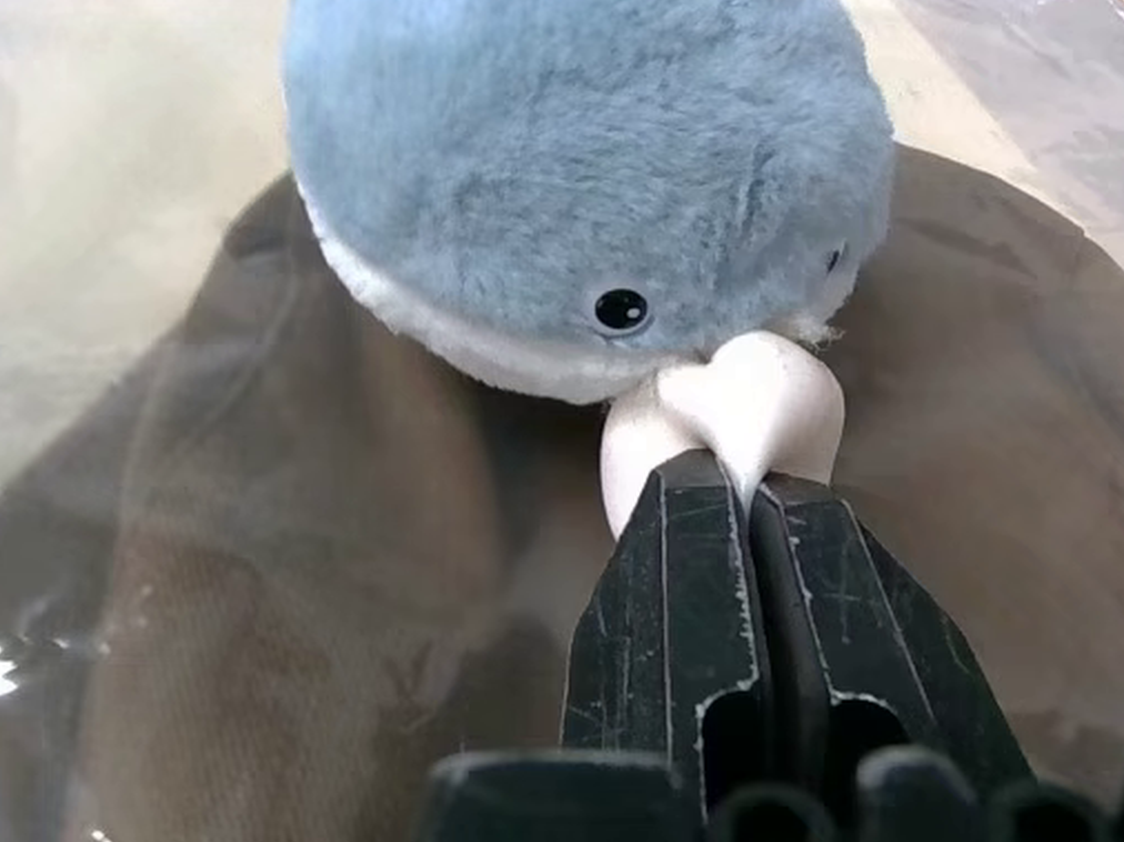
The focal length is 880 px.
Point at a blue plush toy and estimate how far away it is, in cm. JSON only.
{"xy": [576, 143], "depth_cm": 9.4}
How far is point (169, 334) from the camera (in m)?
0.13
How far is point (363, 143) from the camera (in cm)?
9.8
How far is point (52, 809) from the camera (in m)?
0.09
